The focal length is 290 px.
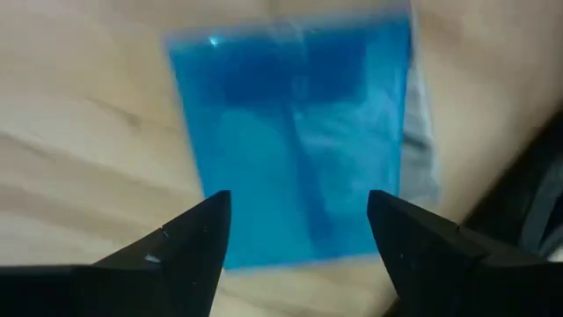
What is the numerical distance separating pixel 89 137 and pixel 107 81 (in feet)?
0.149

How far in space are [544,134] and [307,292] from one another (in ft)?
0.766

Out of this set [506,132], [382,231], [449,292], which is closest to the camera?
[449,292]

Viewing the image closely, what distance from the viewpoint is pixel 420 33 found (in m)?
0.182

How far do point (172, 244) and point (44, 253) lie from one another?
26.1 cm

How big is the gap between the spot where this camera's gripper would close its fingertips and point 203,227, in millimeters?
45

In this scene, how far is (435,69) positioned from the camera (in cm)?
19.1

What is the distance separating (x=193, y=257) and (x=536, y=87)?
250mm

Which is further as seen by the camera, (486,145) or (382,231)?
(486,145)

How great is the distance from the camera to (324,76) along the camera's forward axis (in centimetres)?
17.5

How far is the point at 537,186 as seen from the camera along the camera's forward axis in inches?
8.37

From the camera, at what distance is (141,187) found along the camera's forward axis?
22.2 centimetres

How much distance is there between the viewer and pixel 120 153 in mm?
210

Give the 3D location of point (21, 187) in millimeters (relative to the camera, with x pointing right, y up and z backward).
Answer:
(-200, -22, -219)

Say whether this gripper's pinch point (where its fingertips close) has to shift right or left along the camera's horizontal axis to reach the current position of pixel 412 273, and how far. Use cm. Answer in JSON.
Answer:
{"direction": "right", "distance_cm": 2.7}

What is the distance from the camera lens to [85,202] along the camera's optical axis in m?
0.226

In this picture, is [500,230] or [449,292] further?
[500,230]

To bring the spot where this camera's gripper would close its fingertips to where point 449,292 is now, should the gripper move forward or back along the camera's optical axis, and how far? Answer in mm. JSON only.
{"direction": "back", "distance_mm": 44}

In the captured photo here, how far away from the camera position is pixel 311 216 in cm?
21.0

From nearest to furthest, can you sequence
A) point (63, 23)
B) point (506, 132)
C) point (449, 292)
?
point (449, 292), point (63, 23), point (506, 132)

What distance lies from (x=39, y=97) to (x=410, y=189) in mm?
279

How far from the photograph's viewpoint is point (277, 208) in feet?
0.678

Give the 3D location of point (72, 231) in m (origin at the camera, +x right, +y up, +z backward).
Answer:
(-0.174, -0.060, -0.237)

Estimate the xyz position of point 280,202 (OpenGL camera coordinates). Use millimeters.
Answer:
(0, -31, -205)

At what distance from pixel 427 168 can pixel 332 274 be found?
12.6 cm

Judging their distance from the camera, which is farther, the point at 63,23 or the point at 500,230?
the point at 500,230

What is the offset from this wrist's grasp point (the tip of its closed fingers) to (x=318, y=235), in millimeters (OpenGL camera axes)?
(19, -40, -109)
